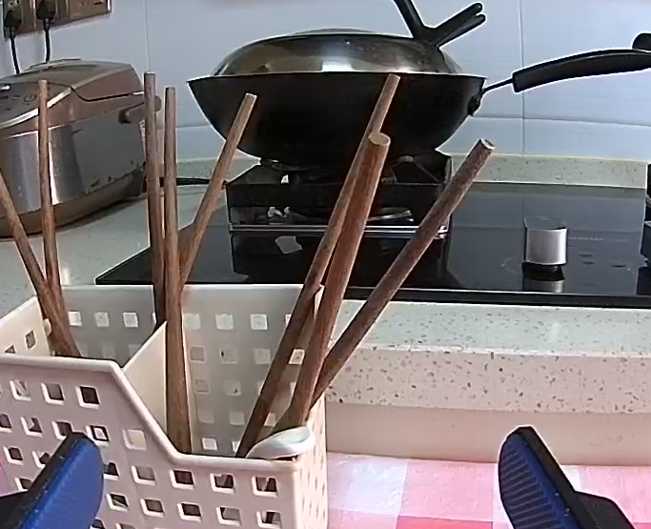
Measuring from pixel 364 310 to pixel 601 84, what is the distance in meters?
0.782

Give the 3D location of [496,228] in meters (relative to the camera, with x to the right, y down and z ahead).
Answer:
(0.163, -0.035, 0.547)

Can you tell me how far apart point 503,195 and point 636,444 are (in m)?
0.424

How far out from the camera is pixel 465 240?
0.511m

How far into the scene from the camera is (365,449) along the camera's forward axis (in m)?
0.374

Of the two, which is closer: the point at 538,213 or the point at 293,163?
the point at 293,163

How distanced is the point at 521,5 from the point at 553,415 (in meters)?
0.676

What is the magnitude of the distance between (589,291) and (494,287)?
2.66 inches

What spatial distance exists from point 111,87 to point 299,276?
467 mm

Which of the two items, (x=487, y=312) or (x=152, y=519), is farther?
(x=487, y=312)

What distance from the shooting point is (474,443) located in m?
0.354

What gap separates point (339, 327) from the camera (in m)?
0.358

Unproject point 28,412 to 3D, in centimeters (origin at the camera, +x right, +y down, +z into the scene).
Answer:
(-12.5, 6.2, 22.0)

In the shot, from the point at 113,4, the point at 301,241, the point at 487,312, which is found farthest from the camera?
the point at 113,4

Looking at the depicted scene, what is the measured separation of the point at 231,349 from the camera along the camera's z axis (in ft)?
0.931

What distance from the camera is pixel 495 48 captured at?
0.816 meters

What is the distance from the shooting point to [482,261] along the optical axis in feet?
1.488

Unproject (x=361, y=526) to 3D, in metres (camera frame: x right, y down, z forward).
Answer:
(0.022, 0.150, 0.313)

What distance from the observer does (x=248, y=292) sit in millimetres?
275

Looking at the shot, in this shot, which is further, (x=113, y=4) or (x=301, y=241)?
(x=113, y=4)

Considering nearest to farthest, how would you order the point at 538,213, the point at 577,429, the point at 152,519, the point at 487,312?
the point at 152,519 < the point at 577,429 < the point at 487,312 < the point at 538,213

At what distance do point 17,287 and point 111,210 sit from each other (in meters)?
0.329

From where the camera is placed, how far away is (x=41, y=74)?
0.675 meters
